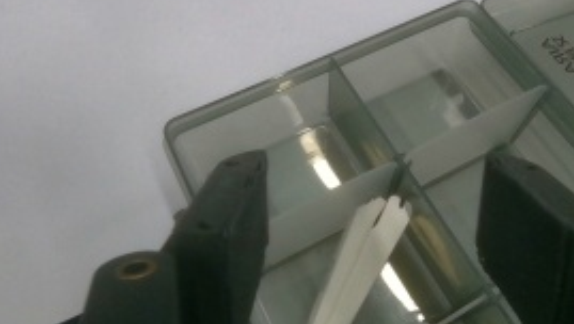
Any idea how far the open smoky-grey plastic compartment box at (436, 163) is from the spot at (50, 124), in millimeters? 166mm.
Find the distance between the spot at (65, 256) and the camera. (in millimeters) 187mm.
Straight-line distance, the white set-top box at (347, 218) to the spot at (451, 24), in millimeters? No white set-top box visible.
the depth at the spot at (282, 156), in millimeters? 198mm.
